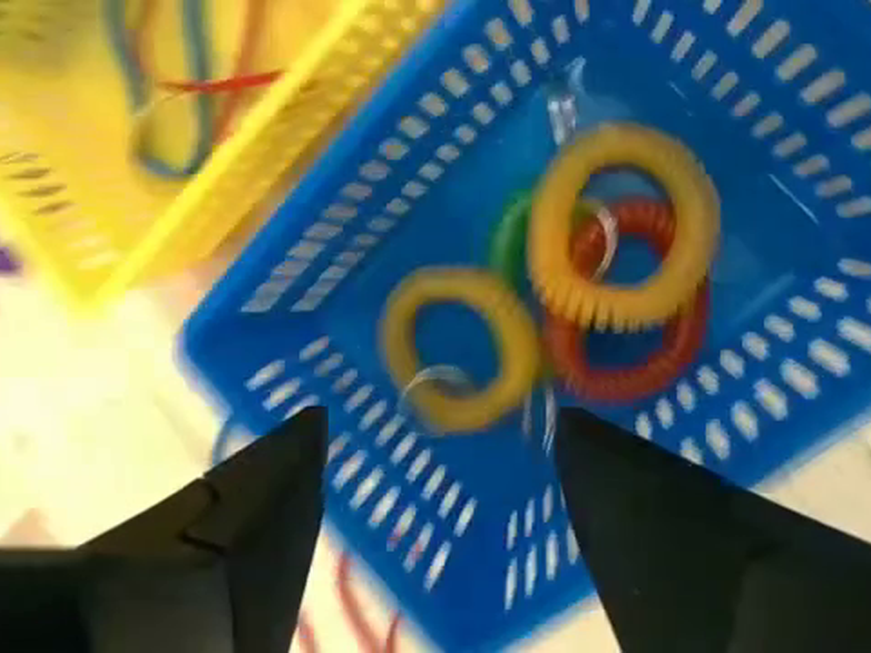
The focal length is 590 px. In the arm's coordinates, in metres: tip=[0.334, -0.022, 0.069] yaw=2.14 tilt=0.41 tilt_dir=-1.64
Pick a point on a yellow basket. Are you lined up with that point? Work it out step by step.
Yellow basket: pixel (6, 66)
Spot straight below the gripper: (498, 368)
Error right in the picture ≈ -0.166 m
Error up in the picture ≈ 0.095 m
Picture right, in the arm's axes = (cos(yaw), sin(yaw)) = (cos(2.14), sin(2.14)) = (-0.539, 0.842)
Picture up, in the arm's axes = (-sin(yaw), cos(yaw)) = (-0.842, -0.539)
Move = error right × picture right + error up × picture up = -0.166 × (-0.539, 0.842) + 0.095 × (-0.842, -0.539) = (0.009, -0.191) m
New position = tip + move = (0.334, -0.022) + (0.009, -0.191) = (0.343, -0.213) m
Distance to move = √(0.009² + (-0.191)²) = 0.191 m
Lined up (within 0.02 m)? 0.191 ≥ 0.02, so no
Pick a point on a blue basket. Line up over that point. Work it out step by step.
Blue basket: pixel (812, 106)
Spot straight below the gripper: (498, 368)
Error right in the picture ≈ 0.066 m
Error up in the picture ≈ 0.063 m
Picture right, in the arm's axes = (cos(yaw), sin(yaw)) = (cos(2.14), sin(2.14)) = (-0.539, 0.842)
Picture up, in the arm's axes = (-sin(yaw), cos(yaw)) = (-0.842, -0.539)
Move = error right × picture right + error up × picture up = 0.066 × (-0.539, 0.842) + 0.063 × (-0.842, -0.539) = (-0.089, 0.022) m
New position = tip + move = (0.334, -0.022) + (-0.089, 0.022) = (0.245, 0.000) m
Distance to move = √((-0.089)² + 0.022²) = 0.092 m
Lined up already (within 0.02 m)? 0.092 ≥ 0.02, so no
